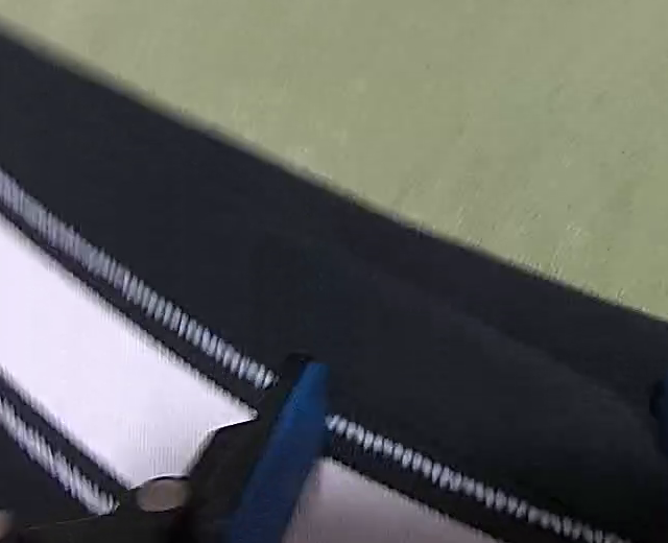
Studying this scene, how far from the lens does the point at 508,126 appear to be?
15.8cm

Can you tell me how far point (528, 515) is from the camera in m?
0.098

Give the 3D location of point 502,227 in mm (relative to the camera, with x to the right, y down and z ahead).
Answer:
(39, -10, 146)

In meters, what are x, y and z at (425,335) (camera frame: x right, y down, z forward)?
(0.016, 0.012, 0.116)

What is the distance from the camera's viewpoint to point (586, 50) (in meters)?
0.166

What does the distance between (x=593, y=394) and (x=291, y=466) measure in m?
0.054

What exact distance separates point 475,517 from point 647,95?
123 millimetres

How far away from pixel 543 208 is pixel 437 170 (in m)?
0.027

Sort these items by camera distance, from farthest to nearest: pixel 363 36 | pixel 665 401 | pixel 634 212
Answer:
1. pixel 363 36
2. pixel 634 212
3. pixel 665 401

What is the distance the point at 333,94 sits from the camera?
0.170m

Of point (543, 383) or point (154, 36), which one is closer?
point (543, 383)

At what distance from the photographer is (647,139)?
0.493ft

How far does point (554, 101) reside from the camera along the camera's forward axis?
6.26 inches

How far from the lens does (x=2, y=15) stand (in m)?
0.211

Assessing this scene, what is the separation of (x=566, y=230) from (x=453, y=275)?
0.037 m

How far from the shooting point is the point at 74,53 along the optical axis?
193mm

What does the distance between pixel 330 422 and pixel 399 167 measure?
71mm

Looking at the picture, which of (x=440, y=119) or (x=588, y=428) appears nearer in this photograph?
(x=588, y=428)

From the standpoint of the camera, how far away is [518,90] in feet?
0.532

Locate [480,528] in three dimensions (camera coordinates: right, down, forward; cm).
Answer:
(2.2, 4.3, 9.9)

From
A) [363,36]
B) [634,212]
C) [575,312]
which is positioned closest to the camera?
[575,312]

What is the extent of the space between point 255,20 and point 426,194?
0.083 m

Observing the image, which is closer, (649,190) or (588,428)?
(588,428)
